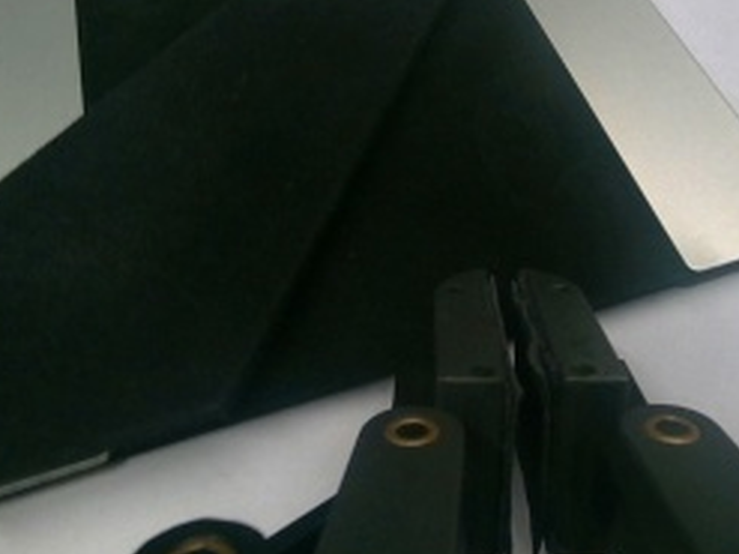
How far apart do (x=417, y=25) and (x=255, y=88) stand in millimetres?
41

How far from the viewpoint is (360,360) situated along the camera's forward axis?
0.098 meters

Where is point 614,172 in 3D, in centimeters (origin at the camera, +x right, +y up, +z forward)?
(4.6, 2.0, 11.8)

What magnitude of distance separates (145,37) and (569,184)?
0.108m

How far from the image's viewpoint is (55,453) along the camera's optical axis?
0.360ft

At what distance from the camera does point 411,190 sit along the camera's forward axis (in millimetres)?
119

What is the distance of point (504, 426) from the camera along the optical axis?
7.2 centimetres

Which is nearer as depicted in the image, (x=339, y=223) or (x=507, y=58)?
(x=339, y=223)

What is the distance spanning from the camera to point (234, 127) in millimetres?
134

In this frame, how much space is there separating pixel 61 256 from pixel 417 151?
64mm

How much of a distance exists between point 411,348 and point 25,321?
0.059 metres

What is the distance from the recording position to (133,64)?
15.4 centimetres

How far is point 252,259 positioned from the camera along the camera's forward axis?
10.9 cm

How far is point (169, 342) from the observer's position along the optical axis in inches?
3.98

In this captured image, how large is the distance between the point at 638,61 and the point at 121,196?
115 millimetres

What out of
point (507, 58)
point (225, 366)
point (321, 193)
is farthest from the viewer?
point (507, 58)

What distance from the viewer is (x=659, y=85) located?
14.0cm

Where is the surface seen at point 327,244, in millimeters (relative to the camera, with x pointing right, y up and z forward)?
(-7, 6, 112)

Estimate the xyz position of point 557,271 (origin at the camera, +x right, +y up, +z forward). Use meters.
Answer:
(0.031, 0.001, 0.102)

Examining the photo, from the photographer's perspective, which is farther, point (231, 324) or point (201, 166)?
point (201, 166)

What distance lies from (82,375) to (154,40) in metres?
0.093

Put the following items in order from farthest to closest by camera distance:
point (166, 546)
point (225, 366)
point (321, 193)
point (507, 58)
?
1. point (507, 58)
2. point (321, 193)
3. point (225, 366)
4. point (166, 546)

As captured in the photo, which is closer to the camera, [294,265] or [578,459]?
[578,459]
